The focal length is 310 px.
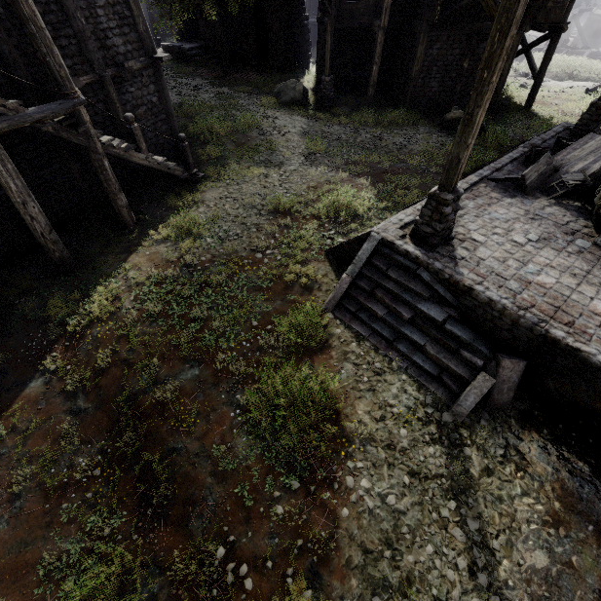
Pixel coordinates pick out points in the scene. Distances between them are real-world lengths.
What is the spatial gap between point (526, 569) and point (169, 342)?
25.0ft

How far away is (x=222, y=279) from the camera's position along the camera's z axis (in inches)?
347

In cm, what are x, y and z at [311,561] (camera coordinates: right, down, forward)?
(16, 391, 469)

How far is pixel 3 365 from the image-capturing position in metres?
7.22

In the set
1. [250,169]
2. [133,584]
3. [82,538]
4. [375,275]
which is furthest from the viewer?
[250,169]

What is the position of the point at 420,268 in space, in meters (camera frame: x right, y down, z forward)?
(2.70, -0.73, 7.04)

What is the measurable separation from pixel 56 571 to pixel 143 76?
1440cm

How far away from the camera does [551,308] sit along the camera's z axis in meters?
6.09

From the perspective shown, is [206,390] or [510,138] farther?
[510,138]

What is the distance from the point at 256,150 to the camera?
47.6 feet

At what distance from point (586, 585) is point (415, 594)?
2530 millimetres

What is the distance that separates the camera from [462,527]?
4.96 m

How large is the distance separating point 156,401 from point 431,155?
1510 centimetres

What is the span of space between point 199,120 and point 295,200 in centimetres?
798

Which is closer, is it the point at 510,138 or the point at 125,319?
the point at 125,319

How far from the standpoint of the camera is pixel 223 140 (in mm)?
14711

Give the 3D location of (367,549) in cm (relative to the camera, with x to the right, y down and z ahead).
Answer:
(102, 380, 478)

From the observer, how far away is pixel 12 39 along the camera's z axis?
8160 millimetres

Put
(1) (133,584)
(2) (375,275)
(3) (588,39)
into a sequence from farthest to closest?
(3) (588,39)
(2) (375,275)
(1) (133,584)

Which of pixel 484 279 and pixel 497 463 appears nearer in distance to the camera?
pixel 497 463

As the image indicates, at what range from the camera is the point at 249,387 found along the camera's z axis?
21.4ft

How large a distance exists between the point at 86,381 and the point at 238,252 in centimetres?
515

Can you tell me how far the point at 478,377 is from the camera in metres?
6.03
